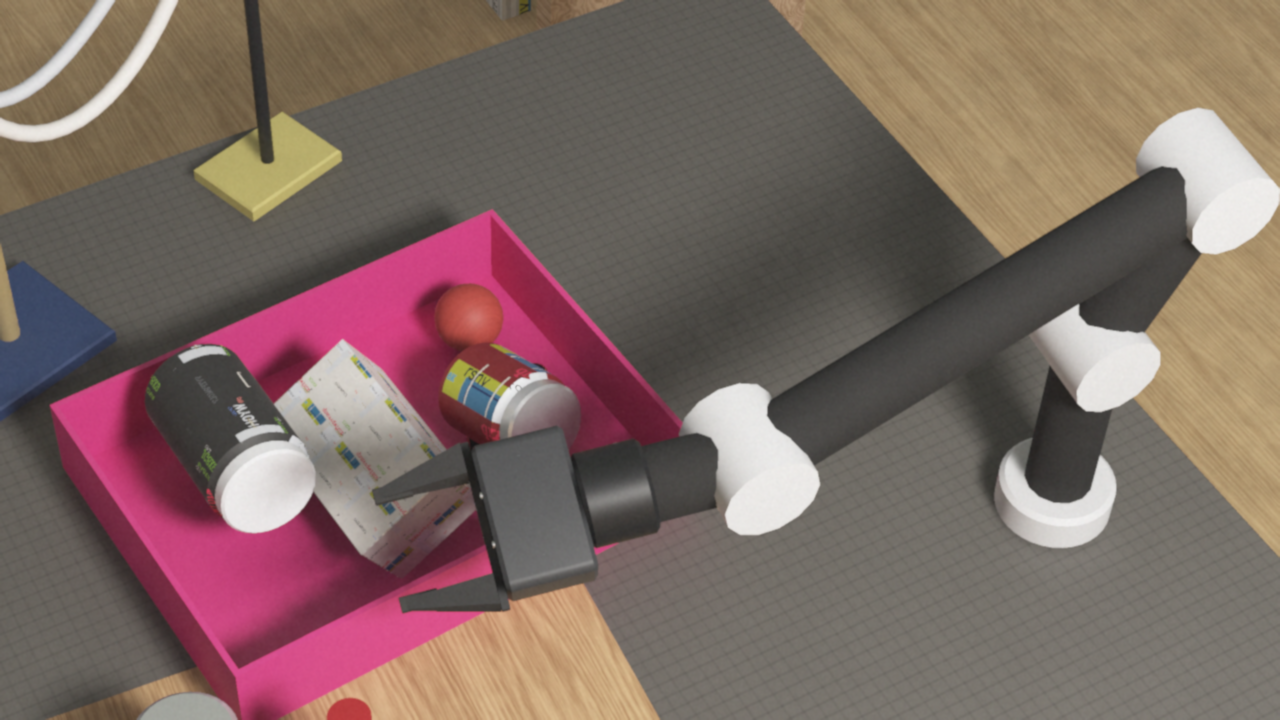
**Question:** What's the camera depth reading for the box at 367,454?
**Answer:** 1.88 meters

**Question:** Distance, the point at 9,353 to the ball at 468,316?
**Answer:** 0.38 meters

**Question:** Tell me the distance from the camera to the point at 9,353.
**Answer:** 2.03 meters

